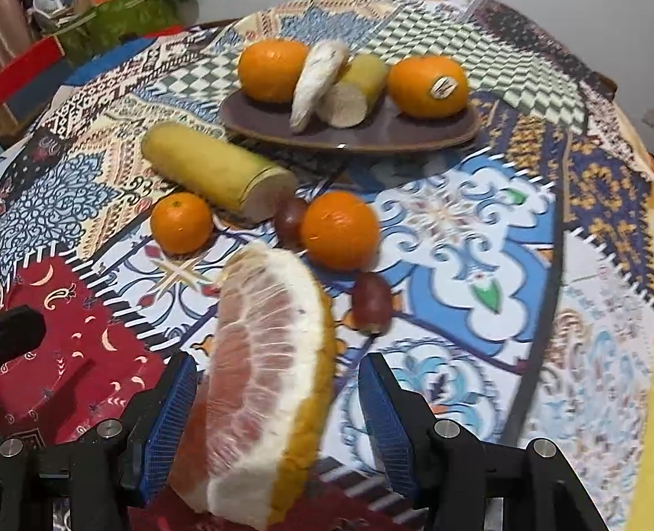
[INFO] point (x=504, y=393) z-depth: 4.8in
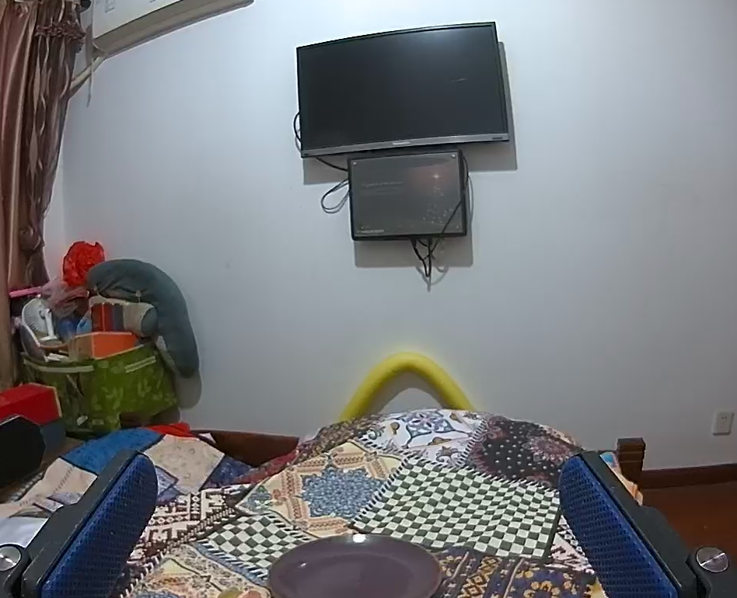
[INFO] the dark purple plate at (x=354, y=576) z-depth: 19.1in
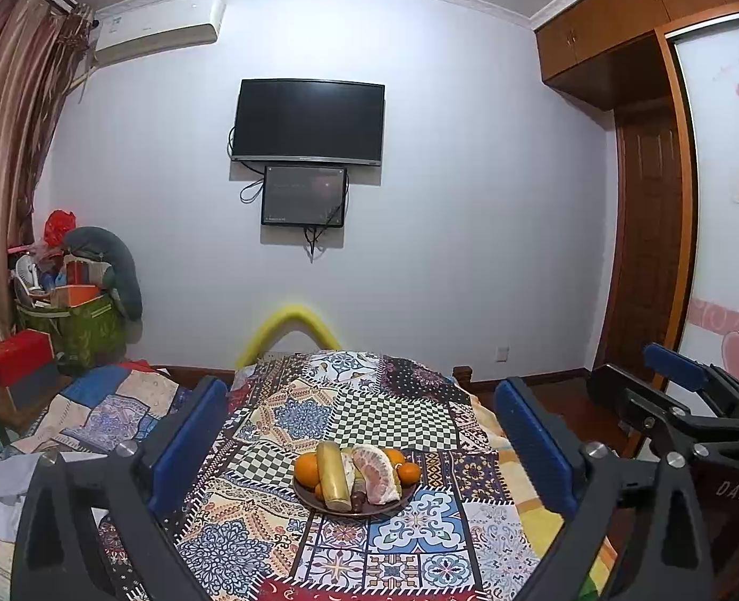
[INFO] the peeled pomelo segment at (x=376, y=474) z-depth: 17.6in
